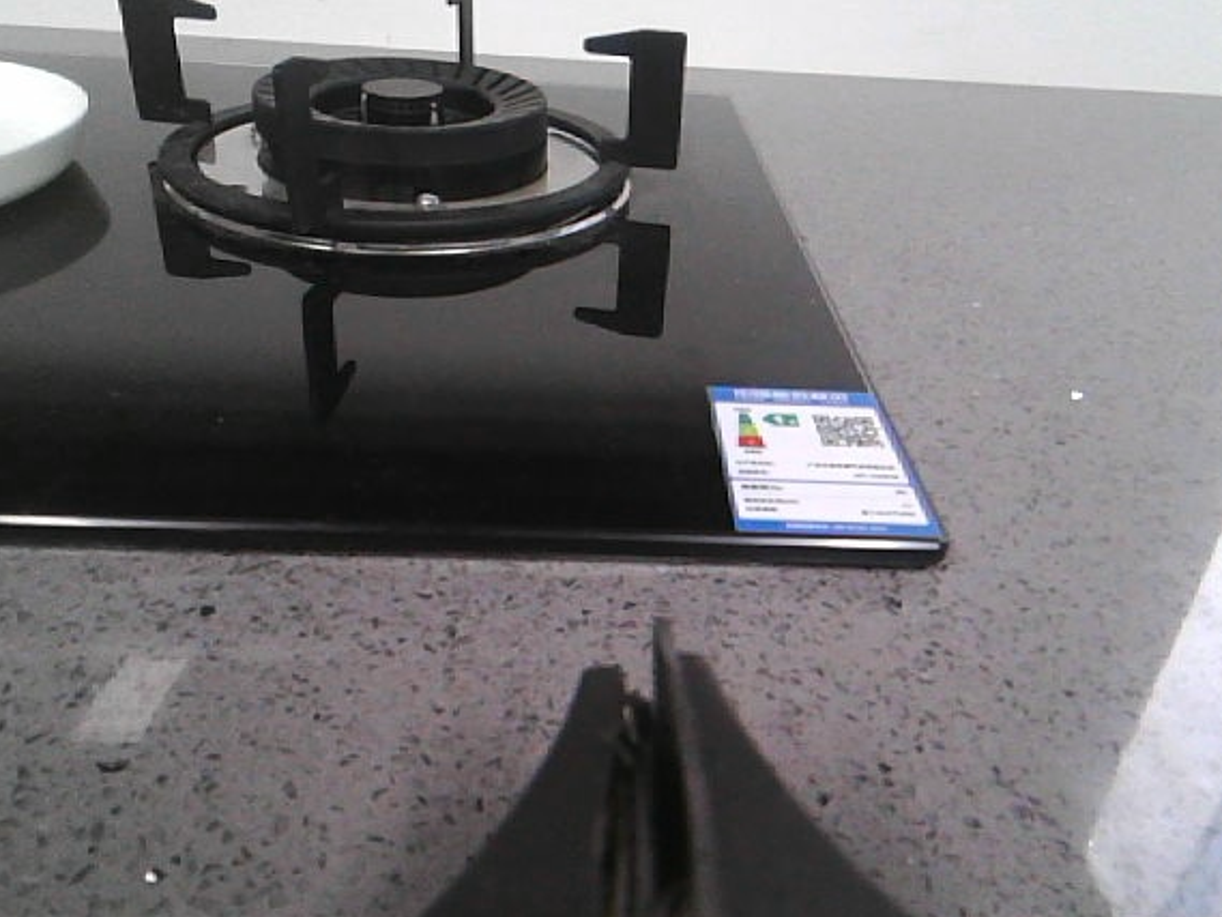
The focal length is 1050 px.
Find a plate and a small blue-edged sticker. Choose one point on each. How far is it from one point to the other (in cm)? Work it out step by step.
Plate: pixel (18, 114), depth ≈ 41.2 cm
Small blue-edged sticker: pixel (815, 462), depth ≈ 25.6 cm
Difference across the image ≈ 31.1 cm
Depth difference = 41.2 - 25.6 = 15.6 cm
Total distance = sqrt(difference across the image^2 + depth difference^2) = sqrt(31.1^2 + 15.6^2) = 34.8 cm
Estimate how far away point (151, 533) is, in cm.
21.9
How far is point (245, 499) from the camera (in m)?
0.23
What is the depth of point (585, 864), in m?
0.07
